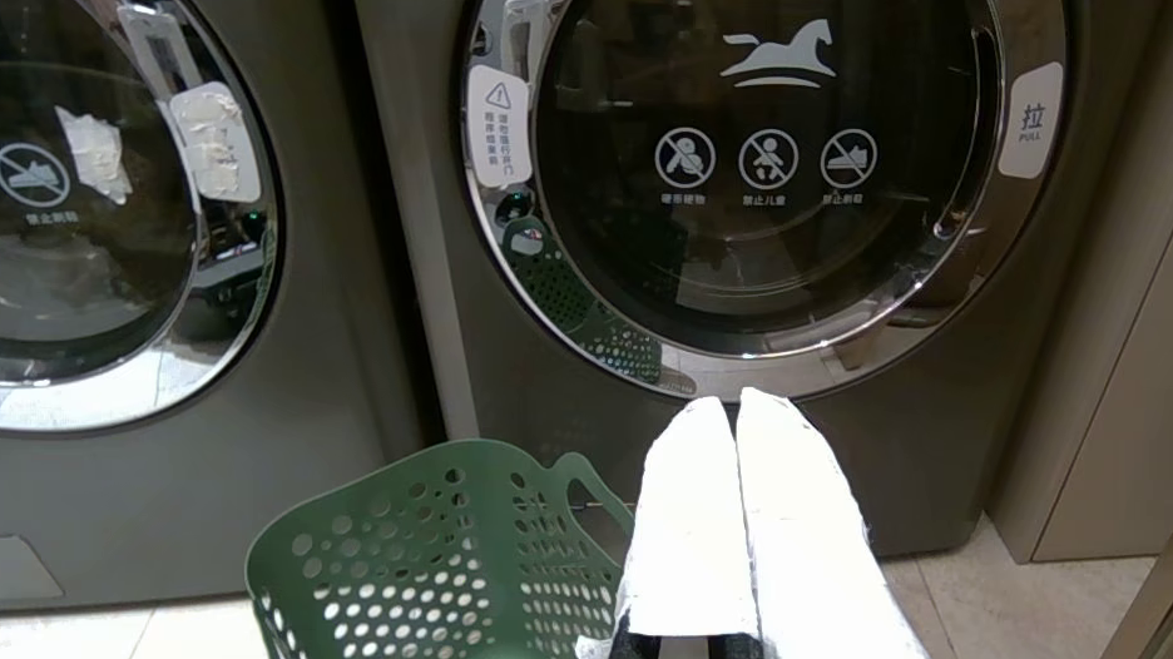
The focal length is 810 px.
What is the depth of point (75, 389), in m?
0.786
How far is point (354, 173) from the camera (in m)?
0.726
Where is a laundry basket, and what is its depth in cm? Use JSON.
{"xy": [431, 583], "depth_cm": 84.4}
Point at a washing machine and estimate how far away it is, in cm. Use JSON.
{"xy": [743, 191], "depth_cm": 71.8}
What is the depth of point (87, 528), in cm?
89.6
